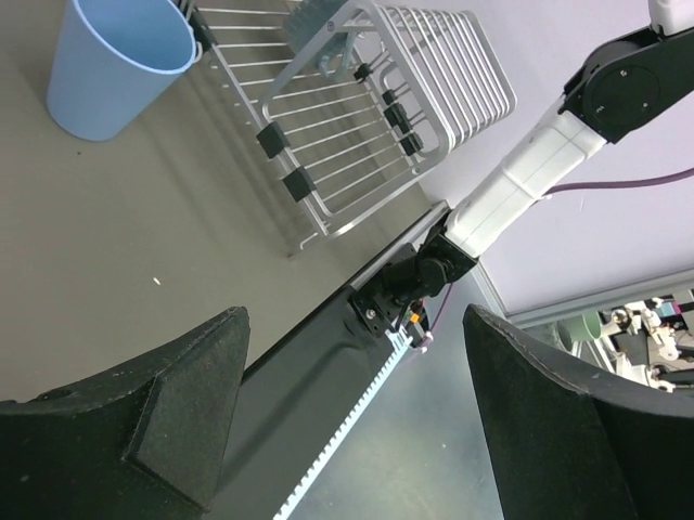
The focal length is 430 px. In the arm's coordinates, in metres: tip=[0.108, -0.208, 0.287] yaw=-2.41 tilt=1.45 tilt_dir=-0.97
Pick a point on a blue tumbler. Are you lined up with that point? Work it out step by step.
Blue tumbler: pixel (124, 38)
Spot straight below the gripper: (100, 412)
Offset right in the picture ≈ -0.088 m (measured in the arm's xy plane; from this camera angle, the point appears right of the landing spot)
Offset up in the picture ≈ 0.282 m
Picture right, in the arm's axes = (cos(yaw), sin(yaw)) = (cos(-2.41), sin(-2.41)) = (-0.744, -0.668)
Picture up, in the arm's axes = (-sin(yaw), cos(yaw)) = (0.668, -0.744)
Move = offset right × picture right + offset up × picture up = -0.088 × (-0.744, -0.668) + 0.282 × (0.668, -0.744) = (0.254, -0.151) m
Goal = tip + move = (0.108, -0.208) + (0.254, -0.151) = (0.362, -0.359) m
Distance to move = √(0.254² + (-0.151)²) = 0.295 m
Lined up (within 0.02 m)? 0.295 ≥ 0.02, so no
